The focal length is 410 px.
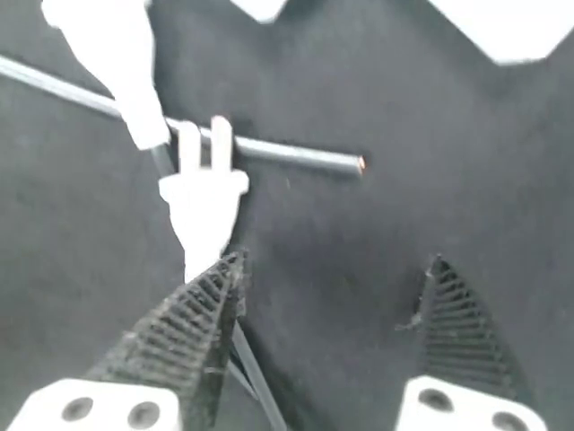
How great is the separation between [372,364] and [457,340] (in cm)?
6.4

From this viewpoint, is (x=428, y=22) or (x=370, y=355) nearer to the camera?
(x=428, y=22)

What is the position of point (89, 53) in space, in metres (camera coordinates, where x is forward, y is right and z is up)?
(0.106, -0.050, 0.040)

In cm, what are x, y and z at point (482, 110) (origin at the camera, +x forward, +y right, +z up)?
(12.0, 5.9, 2.9)

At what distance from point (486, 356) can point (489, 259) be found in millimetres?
57

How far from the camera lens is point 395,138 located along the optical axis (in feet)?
0.402

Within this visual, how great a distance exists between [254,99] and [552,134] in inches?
3.52

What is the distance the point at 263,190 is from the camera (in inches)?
5.01

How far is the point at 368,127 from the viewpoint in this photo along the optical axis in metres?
0.121

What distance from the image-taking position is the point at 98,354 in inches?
5.75

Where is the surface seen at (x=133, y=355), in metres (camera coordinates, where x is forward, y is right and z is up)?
(0.085, -0.031, -0.030)

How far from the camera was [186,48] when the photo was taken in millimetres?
114

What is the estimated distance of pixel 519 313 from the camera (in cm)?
14.2

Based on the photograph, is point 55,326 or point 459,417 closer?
point 459,417

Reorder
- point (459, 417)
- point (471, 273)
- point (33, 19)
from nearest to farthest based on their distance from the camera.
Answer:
point (459, 417), point (33, 19), point (471, 273)

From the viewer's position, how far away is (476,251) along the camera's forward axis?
134mm

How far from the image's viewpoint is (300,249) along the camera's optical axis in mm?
134

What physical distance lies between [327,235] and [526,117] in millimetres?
68

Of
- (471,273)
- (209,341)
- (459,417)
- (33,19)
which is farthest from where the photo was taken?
(471,273)

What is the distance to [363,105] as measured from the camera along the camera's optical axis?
0.391 feet

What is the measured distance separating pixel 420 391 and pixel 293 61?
0.088 m

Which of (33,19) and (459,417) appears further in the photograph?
(33,19)

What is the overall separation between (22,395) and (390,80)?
0.170 m
